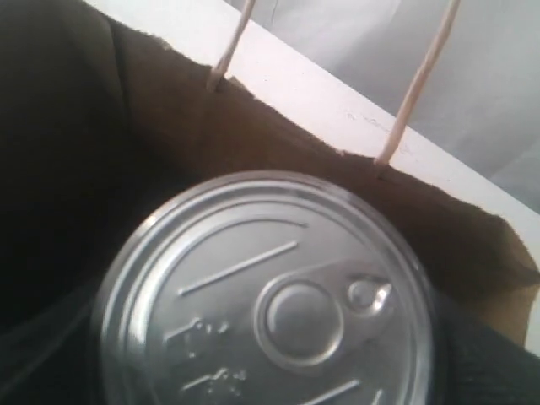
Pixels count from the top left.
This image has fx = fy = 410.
The segment joining the surface at (x=536, y=175) and the pull-tab can at (x=270, y=312) has a length of 0.569 meters.
Given the surface at (x=536, y=175) and the surface at (x=214, y=326), the farther one from the lens is the surface at (x=536, y=175).
Measured from the camera, the surface at (x=412, y=26) sits behind the surface at (x=379, y=386) by 0.416 meters.
The distance from the camera to the surface at (x=537, y=55) minus the distance to the pull-tab can at (x=270, y=312) comes out to 0.346 meters.
Seen from the camera, the surface at (x=229, y=58) lies at a depth of 0.503 meters.
The range from the camera to the surface at (x=384, y=24) is 0.499 meters.
